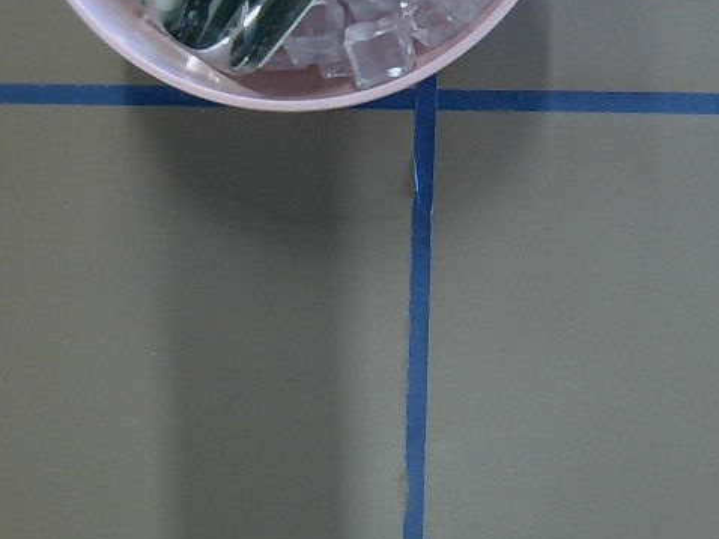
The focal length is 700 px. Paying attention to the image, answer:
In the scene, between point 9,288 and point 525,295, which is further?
point 9,288

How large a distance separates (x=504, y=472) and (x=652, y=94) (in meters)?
0.20

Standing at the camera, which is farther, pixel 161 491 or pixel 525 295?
pixel 161 491

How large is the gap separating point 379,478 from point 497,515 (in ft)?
0.20

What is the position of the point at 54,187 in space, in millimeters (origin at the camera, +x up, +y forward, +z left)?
(41, 356, 152)

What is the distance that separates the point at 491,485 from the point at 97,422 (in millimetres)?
201

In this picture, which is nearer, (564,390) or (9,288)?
(564,390)

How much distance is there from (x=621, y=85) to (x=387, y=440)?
0.21 m

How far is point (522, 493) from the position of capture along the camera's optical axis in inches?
13.47

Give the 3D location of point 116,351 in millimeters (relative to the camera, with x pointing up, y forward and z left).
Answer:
(-41, 359, 122)

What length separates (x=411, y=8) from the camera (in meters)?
0.28

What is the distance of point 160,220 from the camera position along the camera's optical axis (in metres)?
0.35

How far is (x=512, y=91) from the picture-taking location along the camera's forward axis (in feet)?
1.07

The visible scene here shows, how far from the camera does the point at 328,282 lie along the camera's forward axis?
0.34 metres

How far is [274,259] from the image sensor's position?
0.35 meters

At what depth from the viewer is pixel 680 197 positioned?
1.054 ft

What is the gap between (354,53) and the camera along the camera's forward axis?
28.0 cm

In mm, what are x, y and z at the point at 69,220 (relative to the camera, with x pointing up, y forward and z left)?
(25, 356, 145)

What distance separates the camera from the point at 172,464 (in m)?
0.36

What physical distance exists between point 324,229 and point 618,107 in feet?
0.50

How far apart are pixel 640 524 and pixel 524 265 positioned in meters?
0.14
